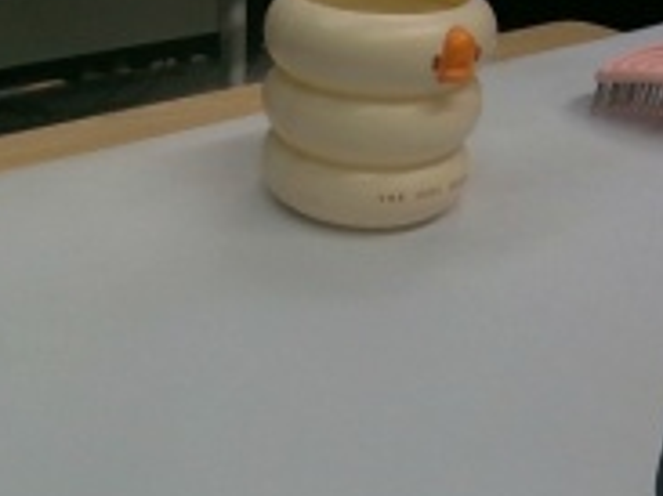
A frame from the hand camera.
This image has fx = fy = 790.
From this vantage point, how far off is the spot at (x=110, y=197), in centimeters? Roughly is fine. 40 centimeters
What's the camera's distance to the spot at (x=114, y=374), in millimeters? 281 millimeters
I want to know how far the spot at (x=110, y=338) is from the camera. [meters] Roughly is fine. 0.30 meters
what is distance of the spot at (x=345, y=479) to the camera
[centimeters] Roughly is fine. 25 centimeters
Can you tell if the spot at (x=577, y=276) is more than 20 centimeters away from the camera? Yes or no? yes
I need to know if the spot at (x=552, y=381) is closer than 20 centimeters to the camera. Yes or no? no
